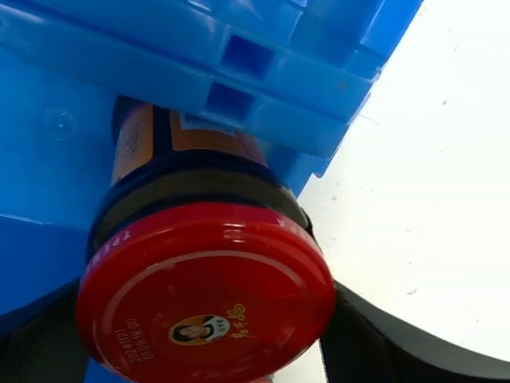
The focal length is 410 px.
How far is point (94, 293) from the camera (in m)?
0.095
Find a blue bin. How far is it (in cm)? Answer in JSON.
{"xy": [8, 68], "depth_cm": 18.4}
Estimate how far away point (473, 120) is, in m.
0.236
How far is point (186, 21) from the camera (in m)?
0.086
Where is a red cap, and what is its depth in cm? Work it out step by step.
Position in the image: (205, 296)
Edges: (78, 327), (327, 265)
Size in the image = √((327 - 78)² + (327 - 265)²) = 257 px
Actual size ≈ 6.3 cm
Distance from the camera = focal length · actual size / size in the image = 410 · 6.3 / 257 = 10.1 cm
